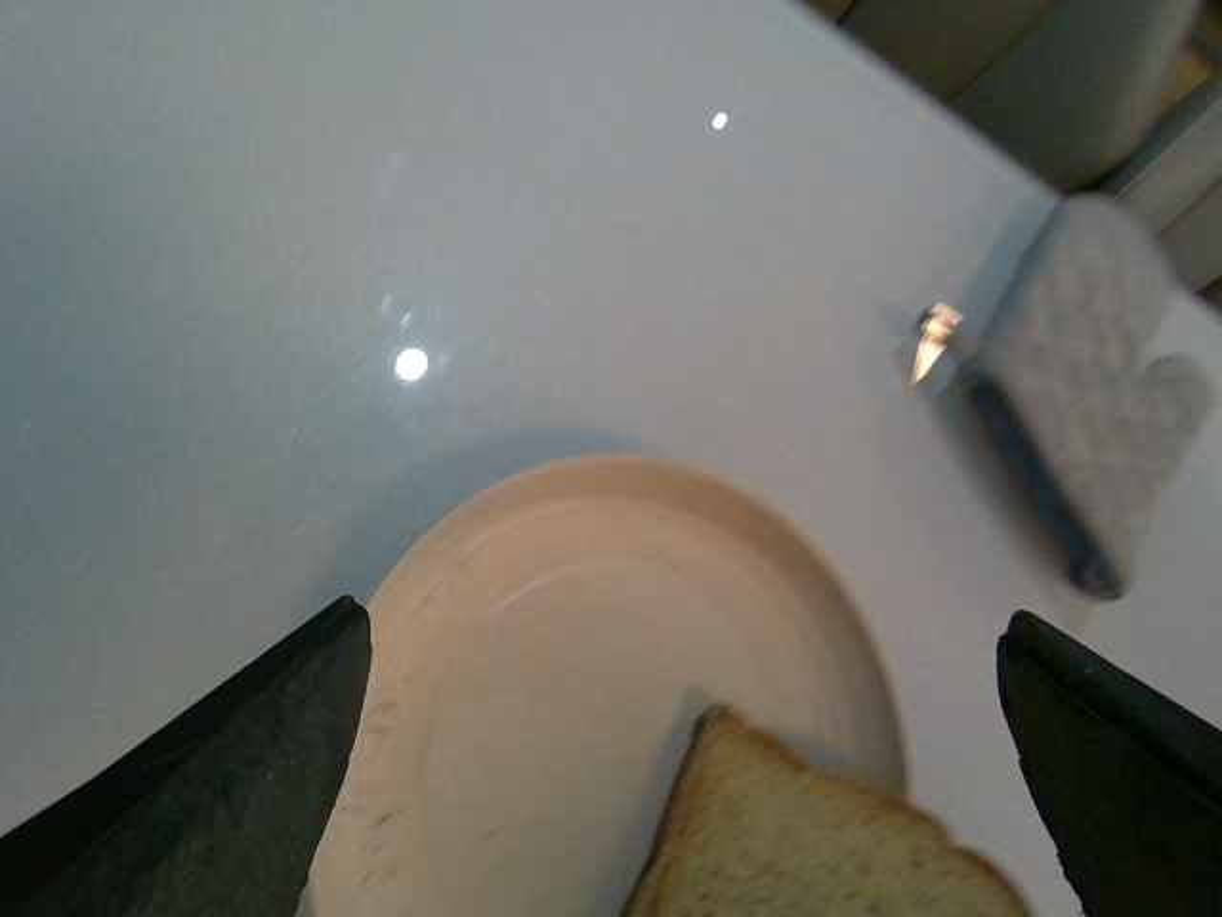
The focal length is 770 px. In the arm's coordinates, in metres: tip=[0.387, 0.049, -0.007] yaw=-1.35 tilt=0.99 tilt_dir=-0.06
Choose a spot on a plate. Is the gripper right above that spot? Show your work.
Plate: pixel (575, 652)
Going straight down, the gripper lands at: (417, 728)
Gap right in the image ≈ 0.057 m
Gap up in the image ≈ 0.030 m
Image right, in the arm's axes = (cos(yaw), sin(yaw)) = (cos(-1.35), sin(-1.35)) = (0.219, -0.976)
Image up, in the arm's axes = (-sin(yaw), cos(yaw)) = (0.976, 0.219)
Move = gap right × image right + gap up × image up = 0.057 × (0.219, -0.976) + 0.030 × (0.976, 0.219) = (0.042, -0.049) m
Goal = tip + move = (0.387, 0.049) + (0.042, -0.049) = (0.429, 0.000) m
Distance to move = √(0.042² + (-0.049)²) = 0.065 m
Lined up (within 0.02 m)? 0.065 ≥ 0.02, so no
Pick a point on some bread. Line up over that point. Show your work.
Bread: pixel (802, 849)
Going straight down, the gripper lands at: (417, 728)
Gap right in the image ≈ 0.126 m
Gap up in the image ≈ -0.036 m
Image right, in the arm's axes = (cos(yaw), sin(yaw)) = (cos(-1.35), sin(-1.35)) = (0.219, -0.976)
Image up, in the arm's axes = (-sin(yaw), cos(yaw)) = (0.976, 0.219)
Move = gap right × image right + gap up × image up = 0.126 × (0.219, -0.976) + (-0.036) × (0.976, 0.219) = (-0.008, -0.131) m
Goal = tip + move = (0.387, 0.049) + (-0.008, -0.131) = (0.379, -0.082) m
Distance to move = √((-0.008)² + (-0.131)²) = 0.131 m
Lined up already (within 0.02 m)? 0.131 ≥ 0.02, so no
